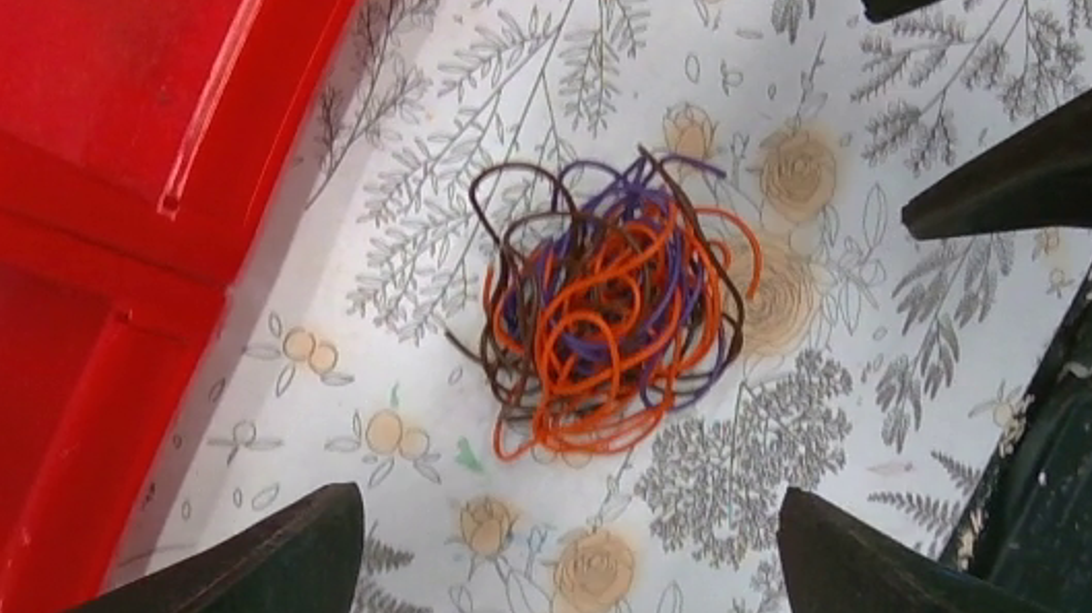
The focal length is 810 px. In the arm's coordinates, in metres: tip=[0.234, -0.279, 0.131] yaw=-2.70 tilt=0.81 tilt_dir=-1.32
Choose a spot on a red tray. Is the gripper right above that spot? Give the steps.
Red tray: pixel (133, 56)
Spot straight below the gripper: (509, 435)
Error right in the image ≈ -0.106 m
Error up in the image ≈ 0.110 m
Image right, in the arm's axes = (cos(yaw), sin(yaw)) = (cos(-2.70), sin(-2.70)) = (-0.904, -0.427)
Image up, in the arm's axes = (-sin(yaw), cos(yaw)) = (0.427, -0.904)
Move = error right × image right + error up × image up = -0.106 × (-0.904, -0.427) + 0.110 × (0.427, -0.904) = (0.143, -0.054) m
Target = tip + move = (0.234, -0.279) + (0.143, -0.054) = (0.377, -0.333) m
Distance to move = √(0.143² + (-0.054)²) = 0.153 m
Lined up (within 0.02 m)? 0.153 ≥ 0.02, so no
